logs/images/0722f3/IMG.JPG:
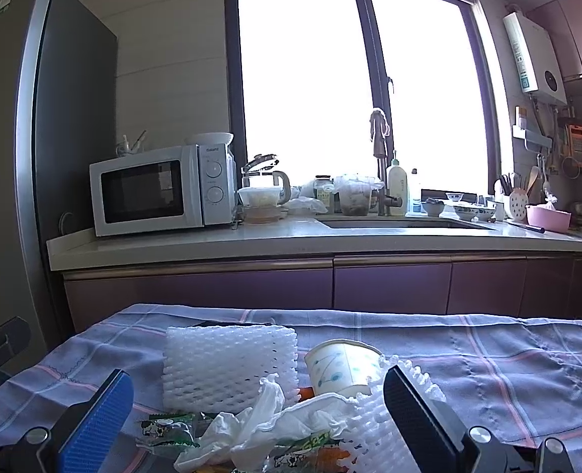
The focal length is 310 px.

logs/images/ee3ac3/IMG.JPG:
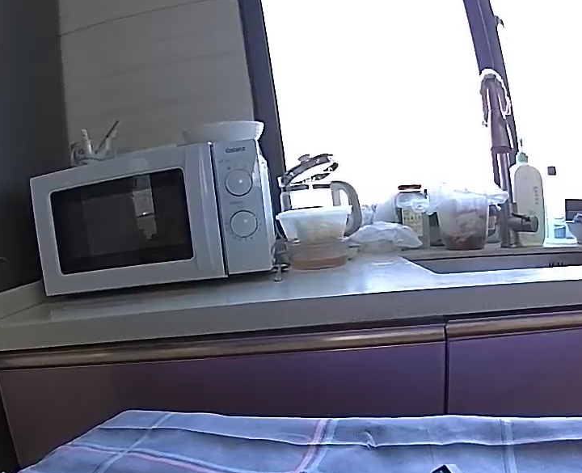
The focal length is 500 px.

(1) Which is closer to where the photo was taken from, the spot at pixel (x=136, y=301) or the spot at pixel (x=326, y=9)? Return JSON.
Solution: {"estimate": "spot at pixel (x=136, y=301)"}
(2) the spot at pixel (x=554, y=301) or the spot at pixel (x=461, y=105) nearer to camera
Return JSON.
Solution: {"estimate": "spot at pixel (x=554, y=301)"}
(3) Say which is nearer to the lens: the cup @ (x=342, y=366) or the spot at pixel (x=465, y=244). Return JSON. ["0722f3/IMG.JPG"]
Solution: {"estimate": "cup @ (x=342, y=366)"}
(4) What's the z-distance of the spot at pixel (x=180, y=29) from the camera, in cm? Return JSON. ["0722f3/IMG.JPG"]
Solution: {"estimate_cm": 113.0}
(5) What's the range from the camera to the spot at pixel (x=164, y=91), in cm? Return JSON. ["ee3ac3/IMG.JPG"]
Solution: {"estimate_cm": 126.6}
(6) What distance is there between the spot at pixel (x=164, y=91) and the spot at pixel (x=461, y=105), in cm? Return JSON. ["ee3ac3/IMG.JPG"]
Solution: {"estimate_cm": 83.2}
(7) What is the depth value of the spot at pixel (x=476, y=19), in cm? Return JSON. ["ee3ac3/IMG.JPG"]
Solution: {"estimate_cm": 136.2}
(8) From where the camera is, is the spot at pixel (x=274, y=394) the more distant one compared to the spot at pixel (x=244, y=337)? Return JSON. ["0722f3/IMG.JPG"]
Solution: {"estimate": false}
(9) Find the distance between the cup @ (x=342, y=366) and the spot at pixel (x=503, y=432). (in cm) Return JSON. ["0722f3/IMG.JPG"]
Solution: {"estimate_cm": 17.4}
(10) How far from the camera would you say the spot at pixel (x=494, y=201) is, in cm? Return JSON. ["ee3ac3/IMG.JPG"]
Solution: {"estimate_cm": 118.5}
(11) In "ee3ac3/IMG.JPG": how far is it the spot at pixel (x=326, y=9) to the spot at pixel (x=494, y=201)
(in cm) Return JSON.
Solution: {"estimate_cm": 71.8}
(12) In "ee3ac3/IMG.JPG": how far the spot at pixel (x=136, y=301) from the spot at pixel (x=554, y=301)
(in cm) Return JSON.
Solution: {"estimate_cm": 68.4}
